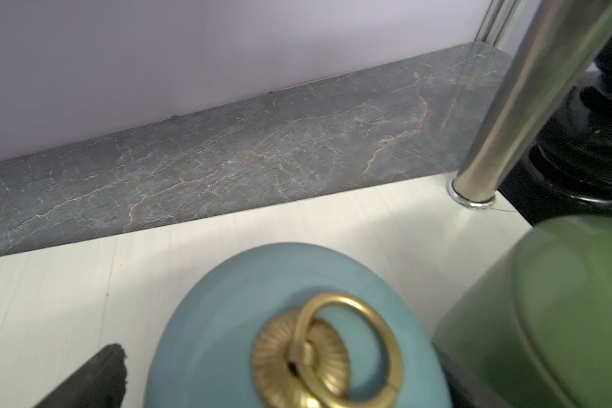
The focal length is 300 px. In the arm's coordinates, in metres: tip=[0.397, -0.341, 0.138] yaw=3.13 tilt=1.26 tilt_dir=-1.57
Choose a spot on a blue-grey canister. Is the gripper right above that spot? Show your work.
Blue-grey canister: at (292, 345)
Where the gripper would land: (263, 360)
Gap right in the picture ≈ 0.007 m
Gap up in the picture ≈ -0.009 m (measured parallel to the ground, though from here the point appears above the landing spot)
Picture right, in the arm's axes = (cos(yaw), sin(yaw)) = (cos(3.13), sin(3.13)) = (-1.000, 0.012)
Picture up, in the arm's axes = (-sin(yaw), cos(yaw)) = (-0.012, -1.000)
Move = gap right · picture right + gap up · picture up = 0.007 · (-1.000, 0.012) + (-0.009) · (-0.012, -1.000) = (-0.007, 0.009) m
New position = tip + move = (0.397, -0.341) + (-0.007, 0.009) = (0.390, -0.332) m
Length of the move = √((-0.007)² + 0.009²) = 0.011 m
Lined up (within 0.02 m)? 0.011 < 0.02, so yes
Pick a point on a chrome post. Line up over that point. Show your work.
Chrome post: at (535, 71)
Where the gripper would land: (263, 360)
Gap right in the picture ≈ 0.138 m
Gap up in the picture ≈ 0.113 m
Picture right, in the arm's axes = (cos(yaw), sin(yaw)) = (cos(3.13), sin(3.13)) = (-1.000, 0.012)
Picture up, in the arm's axes = (-sin(yaw), cos(yaw)) = (-0.012, -1.000)
Move = gap right · picture right + gap up · picture up = 0.138 · (-1.000, 0.012) + 0.113 · (-0.012, -1.000) = (-0.139, -0.111) m
New position = tip + move = (0.397, -0.341) + (-0.139, -0.111) = (0.258, -0.452) m
Length of the move = √((-0.139)² + (-0.111)²) = 0.178 m
Lined up before moving (within 0.02 m)? 0.178 ≥ 0.02, so no
